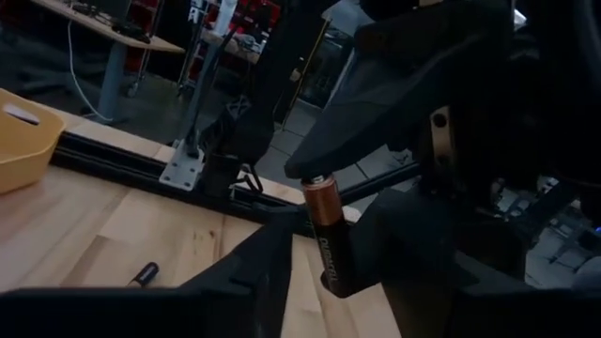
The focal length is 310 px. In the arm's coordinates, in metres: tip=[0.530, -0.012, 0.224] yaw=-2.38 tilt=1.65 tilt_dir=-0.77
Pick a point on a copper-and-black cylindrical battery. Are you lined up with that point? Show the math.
Copper-and-black cylindrical battery: pixel (320, 189)
Spot straight below the gripper: (330, 224)
Gap right in the picture ≈ -0.012 m
Gap up in the picture ≈ -0.017 m (measured parallel to the ground, though from here the point appears above the landing spot)
Picture right, in the arm's axes = (cos(yaw), sin(yaw)) = (cos(-2.38), sin(-2.38)) = (-0.724, -0.690)
Picture up, in the arm's axes = (-sin(yaw), cos(yaw)) = (0.690, -0.724)
Move = gap right × picture right + gap up × picture up = -0.012 × (-0.724, -0.690) + (-0.017) × (0.690, -0.724) = (-0.003, 0.021) m
Target = tip + move = (0.530, -0.012) + (-0.003, 0.021) = (0.527, 0.009) m
Length of the move = √((-0.003)² + 0.021²) = 0.021 m
Lined up (within 0.02 m)? 0.021 ≥ 0.02, so no
